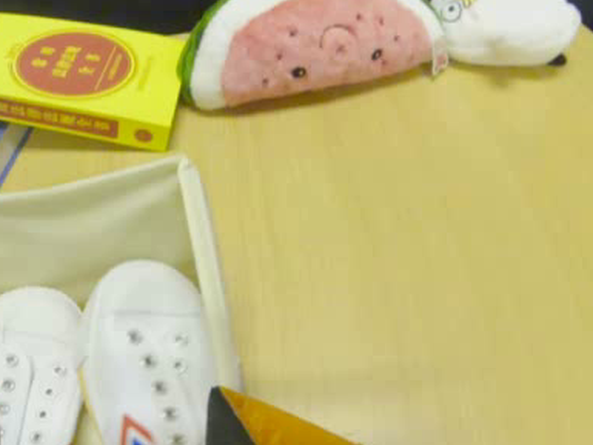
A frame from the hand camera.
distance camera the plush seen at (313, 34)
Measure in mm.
~470 millimetres.
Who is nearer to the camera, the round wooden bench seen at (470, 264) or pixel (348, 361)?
Pixel (348, 361).
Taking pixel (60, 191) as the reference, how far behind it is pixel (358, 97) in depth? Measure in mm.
~320 millimetres.
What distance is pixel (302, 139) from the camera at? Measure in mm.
~504 millimetres.
